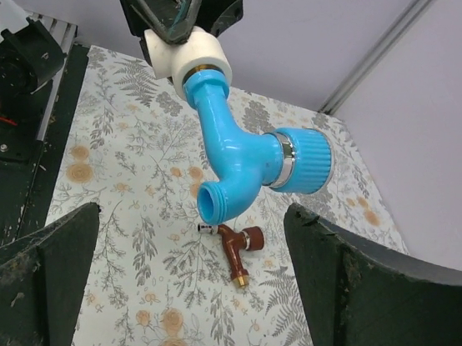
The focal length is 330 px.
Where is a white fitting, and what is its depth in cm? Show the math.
Location: (172, 61)
Edge pixels: (153, 69), (220, 46)
Apparent span = sqrt((220 - 153)**2 + (69 - 46)**2) = 71 px
Physical span ~ 4.8 cm
Distance = focal length * physical span / apparent span = 330 * 4.8 / 71 = 22.3 cm
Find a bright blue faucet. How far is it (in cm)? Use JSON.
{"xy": [286, 159], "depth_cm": 17.0}
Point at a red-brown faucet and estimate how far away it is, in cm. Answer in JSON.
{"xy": [249, 238], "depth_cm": 51.0}
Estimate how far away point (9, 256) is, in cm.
8.8
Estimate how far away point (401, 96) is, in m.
0.766
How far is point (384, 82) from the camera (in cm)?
81.6
